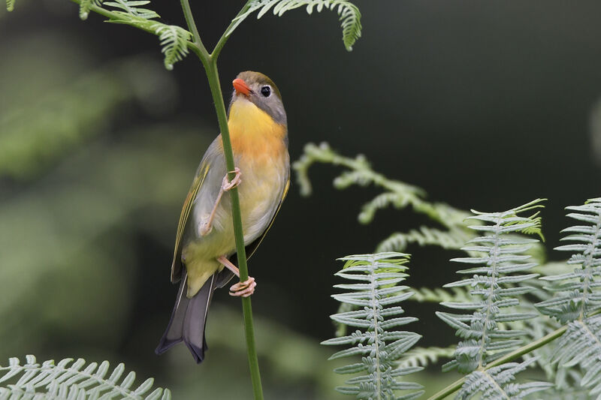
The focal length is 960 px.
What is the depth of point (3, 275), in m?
0.645
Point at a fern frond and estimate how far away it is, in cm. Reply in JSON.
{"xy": [375, 178], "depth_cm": 53.5}
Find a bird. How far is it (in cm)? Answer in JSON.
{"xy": [214, 208], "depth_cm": 45.6}
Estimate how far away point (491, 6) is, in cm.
69.9
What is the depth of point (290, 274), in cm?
67.7
